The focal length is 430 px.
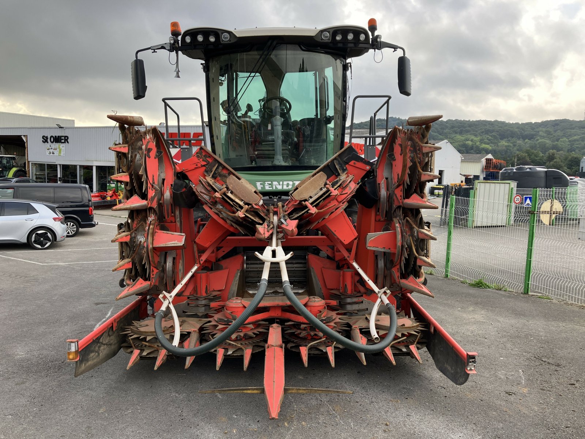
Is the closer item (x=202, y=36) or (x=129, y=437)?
(x=129, y=437)

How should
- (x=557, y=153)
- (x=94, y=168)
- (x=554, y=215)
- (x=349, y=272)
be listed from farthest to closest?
(x=557, y=153), (x=94, y=168), (x=554, y=215), (x=349, y=272)

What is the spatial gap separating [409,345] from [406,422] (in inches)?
29.8

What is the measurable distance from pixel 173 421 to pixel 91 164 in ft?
95.7

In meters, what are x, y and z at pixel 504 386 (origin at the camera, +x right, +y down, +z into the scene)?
(1.94, 1.53, 3.94)

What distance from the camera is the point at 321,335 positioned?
3.79m

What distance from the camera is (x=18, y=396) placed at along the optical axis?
376 cm

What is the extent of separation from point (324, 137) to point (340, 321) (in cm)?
225

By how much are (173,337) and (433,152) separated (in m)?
2.83

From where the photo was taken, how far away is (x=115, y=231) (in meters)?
16.4

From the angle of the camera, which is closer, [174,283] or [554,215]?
[174,283]

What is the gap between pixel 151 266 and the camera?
3934 millimetres

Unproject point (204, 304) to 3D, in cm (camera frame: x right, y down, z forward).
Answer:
(-85, 82, 416)

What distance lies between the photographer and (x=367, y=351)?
9.64ft

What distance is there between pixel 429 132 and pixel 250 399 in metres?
2.76

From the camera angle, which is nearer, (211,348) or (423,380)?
(211,348)

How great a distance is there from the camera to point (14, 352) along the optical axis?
4.77 m

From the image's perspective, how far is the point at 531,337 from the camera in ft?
17.3

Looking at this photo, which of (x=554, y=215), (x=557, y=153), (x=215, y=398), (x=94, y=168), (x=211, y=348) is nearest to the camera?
(x=211, y=348)

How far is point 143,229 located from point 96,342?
1027mm

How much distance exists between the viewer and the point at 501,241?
7805 millimetres

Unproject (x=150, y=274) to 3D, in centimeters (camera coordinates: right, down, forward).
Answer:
(-130, 51, 397)

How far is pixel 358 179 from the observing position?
3959mm
